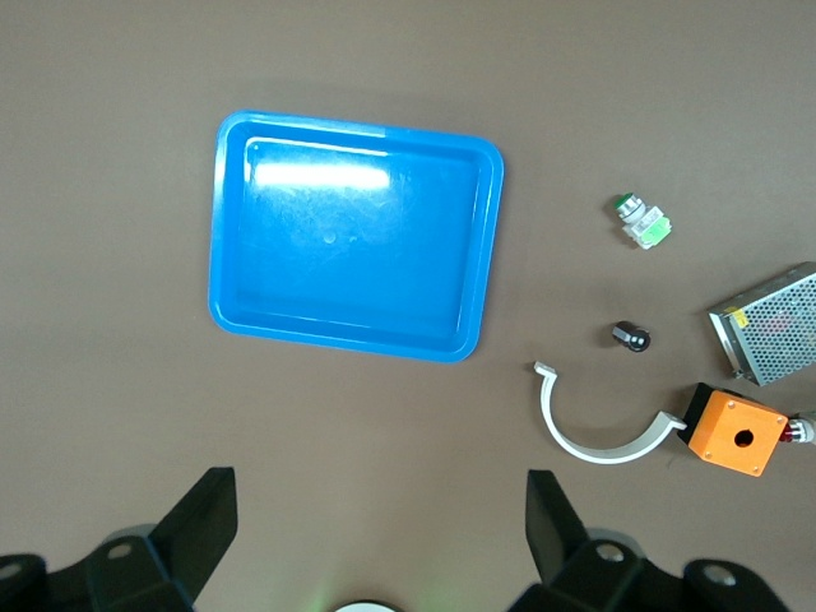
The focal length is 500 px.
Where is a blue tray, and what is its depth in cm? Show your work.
Pixel: (355, 228)
Edges: (213, 218), (490, 253)
Size in the image = sqrt((490 - 213)**2 + (253 - 218)**2) = 279 px
Physical size ~ 33.0 cm
Distance = focal length * physical size / size in the image = 500 * 33.0 / 279 = 59.1 cm
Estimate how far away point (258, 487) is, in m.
0.677
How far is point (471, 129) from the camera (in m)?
0.575
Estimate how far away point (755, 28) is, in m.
0.537
